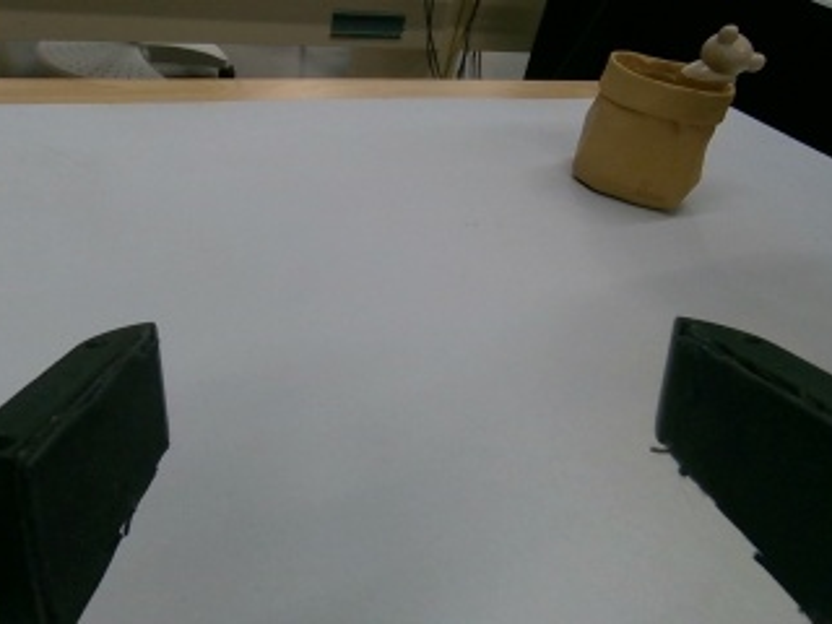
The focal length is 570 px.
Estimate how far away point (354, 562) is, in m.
0.164
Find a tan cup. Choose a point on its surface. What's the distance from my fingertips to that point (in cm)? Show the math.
Where the fingertips would meet: pixel (399, 349), depth ~ 11.4 cm
Tan cup: pixel (659, 110), depth ~ 33.3 cm
Forward = object depth - fingertip depth = 33.3 - 11.4 = 21.9 cm
Right of the fingertips ~ 17.3 cm
Down from the fingertips ~ -12.7 cm
Distance = sqrt(forward**2 + right**2 + down**2) = sqrt(21.9**2 + 17.3**2 + (-12.7)**2) = 30.7 cm
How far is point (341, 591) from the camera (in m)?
0.157
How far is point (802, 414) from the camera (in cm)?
6.7
